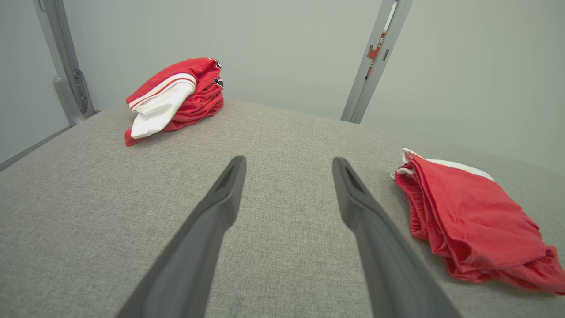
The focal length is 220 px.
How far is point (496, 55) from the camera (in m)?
0.63
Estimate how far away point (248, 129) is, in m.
0.35
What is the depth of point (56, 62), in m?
0.64
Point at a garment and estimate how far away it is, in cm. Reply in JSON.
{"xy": [179, 97], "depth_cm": 29.8}
